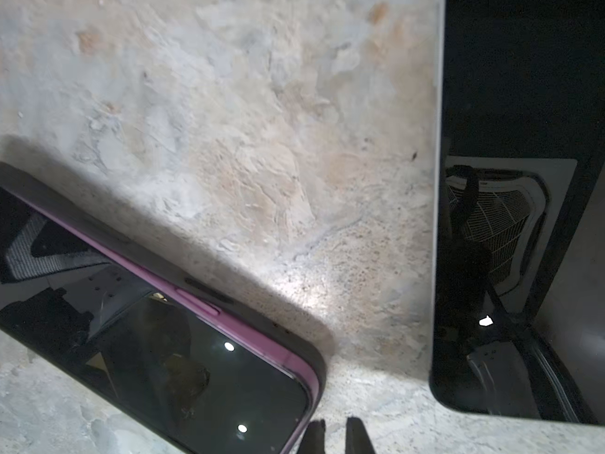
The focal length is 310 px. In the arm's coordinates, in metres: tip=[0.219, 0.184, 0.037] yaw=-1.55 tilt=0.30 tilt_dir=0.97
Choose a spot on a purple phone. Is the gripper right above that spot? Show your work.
Purple phone: at (168, 345)
Going straight down, the gripper lands at: (342, 381)
Gap right in the picture ~ -0.065 m
Gap up in the picture ~ 0.011 m
Picture right, in the arm's axes = (cos(yaw), sin(yaw)) = (cos(-1.55), sin(-1.55)) = (0.021, -1.000)
Picture up, in the arm's axes = (-sin(yaw), cos(yaw)) = (1.000, 0.021)
Move = gap right * picture right + gap up * picture up = -0.065 * (0.021, -1.000) + 0.011 * (1.000, 0.021) = (0.010, 0.065) m
Target = tip + move = (0.219, 0.184) + (0.010, 0.065) = (0.229, 0.249) m
Length of the move = sqrt(0.010**2 + 0.065**2) = 0.066 m
Lined up (within 0.02 m)? 0.066 >= 0.02, so no
